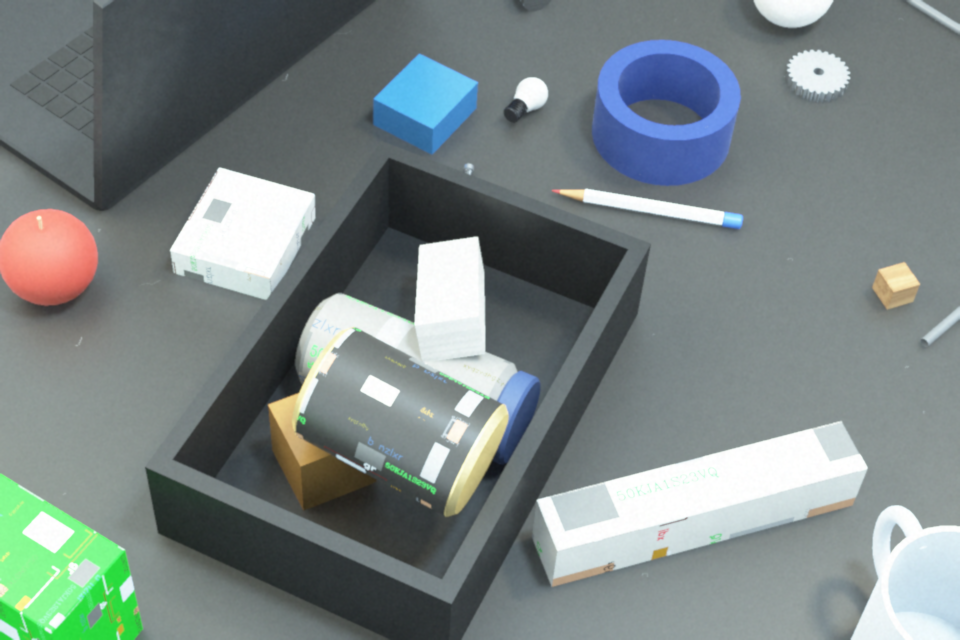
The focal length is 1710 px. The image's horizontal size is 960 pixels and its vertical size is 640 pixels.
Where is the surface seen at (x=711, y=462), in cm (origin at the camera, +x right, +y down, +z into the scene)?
(14.3, 8.8, 105.7)

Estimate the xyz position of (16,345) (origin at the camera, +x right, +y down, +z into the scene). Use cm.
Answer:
(-31.0, 1.7, 114.4)

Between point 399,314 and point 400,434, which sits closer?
point 400,434

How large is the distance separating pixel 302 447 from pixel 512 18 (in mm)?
477

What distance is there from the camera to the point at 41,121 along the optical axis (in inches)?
49.47

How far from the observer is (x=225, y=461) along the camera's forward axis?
108.9 cm

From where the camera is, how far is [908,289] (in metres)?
1.19

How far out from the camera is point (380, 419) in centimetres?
97.7

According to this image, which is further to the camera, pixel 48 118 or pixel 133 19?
pixel 48 118

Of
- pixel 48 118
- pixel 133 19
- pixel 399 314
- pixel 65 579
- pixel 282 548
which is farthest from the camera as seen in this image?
pixel 48 118

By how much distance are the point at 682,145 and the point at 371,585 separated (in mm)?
427

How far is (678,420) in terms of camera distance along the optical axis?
1.13 meters

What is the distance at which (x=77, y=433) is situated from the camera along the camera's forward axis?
3.617ft

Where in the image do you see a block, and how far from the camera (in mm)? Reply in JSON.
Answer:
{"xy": [425, 103], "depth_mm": 1264}

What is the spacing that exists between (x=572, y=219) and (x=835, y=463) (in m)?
0.23

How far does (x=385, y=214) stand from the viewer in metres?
1.20

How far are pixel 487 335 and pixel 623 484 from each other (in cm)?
17.1

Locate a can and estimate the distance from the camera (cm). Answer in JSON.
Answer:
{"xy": [399, 420], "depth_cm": 97.5}

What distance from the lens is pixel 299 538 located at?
97.8 centimetres
